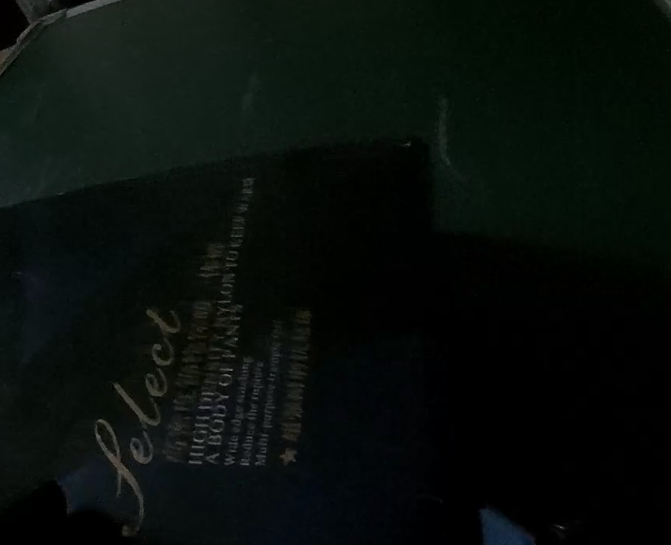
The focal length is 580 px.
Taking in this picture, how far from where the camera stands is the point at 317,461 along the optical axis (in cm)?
12.3

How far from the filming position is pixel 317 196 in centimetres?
16.9

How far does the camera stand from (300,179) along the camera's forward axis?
17.4 centimetres

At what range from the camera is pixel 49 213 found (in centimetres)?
18.9

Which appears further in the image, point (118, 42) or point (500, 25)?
point (118, 42)

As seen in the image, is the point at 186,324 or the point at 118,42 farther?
the point at 118,42

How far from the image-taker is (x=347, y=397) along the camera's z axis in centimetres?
13.1

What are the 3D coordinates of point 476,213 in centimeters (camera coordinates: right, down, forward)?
(5.7, -2.5, 23.3)

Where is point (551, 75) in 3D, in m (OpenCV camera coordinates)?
(0.116, -0.106, 0.286)

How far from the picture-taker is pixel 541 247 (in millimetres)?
217

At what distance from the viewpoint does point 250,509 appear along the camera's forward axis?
0.388 ft

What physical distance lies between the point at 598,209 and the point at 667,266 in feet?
0.124

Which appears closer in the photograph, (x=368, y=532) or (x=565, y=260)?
(x=368, y=532)

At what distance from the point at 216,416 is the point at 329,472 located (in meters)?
0.031

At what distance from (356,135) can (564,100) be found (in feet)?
0.351

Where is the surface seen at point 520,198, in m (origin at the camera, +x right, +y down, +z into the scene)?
(0.077, -0.031, 0.234)

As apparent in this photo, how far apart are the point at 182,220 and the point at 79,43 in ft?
1.206

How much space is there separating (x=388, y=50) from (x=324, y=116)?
2.74 inches

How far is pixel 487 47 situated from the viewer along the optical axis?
311mm

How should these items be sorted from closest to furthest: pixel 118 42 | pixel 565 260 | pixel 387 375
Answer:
1. pixel 387 375
2. pixel 565 260
3. pixel 118 42

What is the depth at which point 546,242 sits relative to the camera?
0.713ft

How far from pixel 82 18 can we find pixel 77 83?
5.82 inches

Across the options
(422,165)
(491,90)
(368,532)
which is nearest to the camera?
(368,532)
